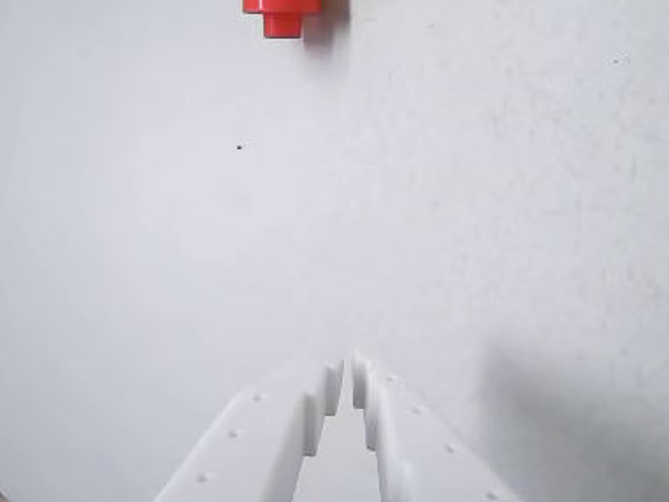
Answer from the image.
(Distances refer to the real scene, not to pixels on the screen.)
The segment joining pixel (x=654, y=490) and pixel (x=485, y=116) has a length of 8 centimeters.
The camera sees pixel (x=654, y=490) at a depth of 12 centimeters.
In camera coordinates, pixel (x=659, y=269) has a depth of 11 centimeters.
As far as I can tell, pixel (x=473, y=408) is 14 centimeters from the camera.
